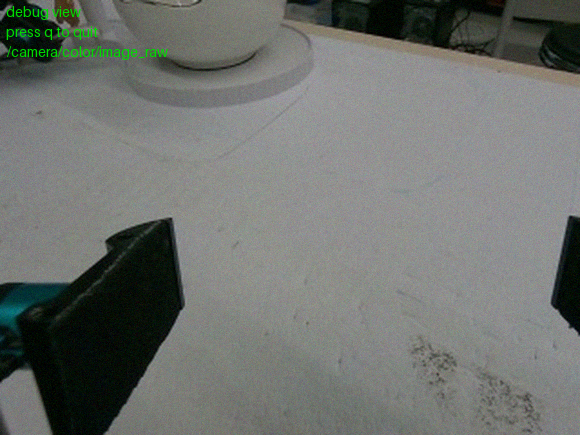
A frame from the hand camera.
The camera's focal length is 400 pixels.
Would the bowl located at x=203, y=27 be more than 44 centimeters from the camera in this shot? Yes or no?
No.
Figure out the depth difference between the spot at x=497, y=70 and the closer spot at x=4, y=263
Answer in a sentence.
Subtracting the depth of the spot at x=4, y=263 from that of the spot at x=497, y=70 gives 13.0 centimeters.
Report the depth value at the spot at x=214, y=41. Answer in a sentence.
The camera depth at the spot at x=214, y=41 is 29.4 centimeters.
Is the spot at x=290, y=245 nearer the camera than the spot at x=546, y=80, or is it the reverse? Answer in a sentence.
From the camera's viewpoint, the closer of the spot at x=290, y=245 and the spot at x=546, y=80 is the spot at x=290, y=245.
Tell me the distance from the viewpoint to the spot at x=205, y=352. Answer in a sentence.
As far as I can tell, the spot at x=205, y=352 is 16.1 centimeters from the camera.
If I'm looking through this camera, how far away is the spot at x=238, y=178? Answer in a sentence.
The range from the camera to the spot at x=238, y=178 is 24.2 centimeters.
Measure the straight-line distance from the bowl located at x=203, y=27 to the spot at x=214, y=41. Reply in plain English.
Straight-line distance, the bowl located at x=203, y=27 to the spot at x=214, y=41: 1.3 centimeters.
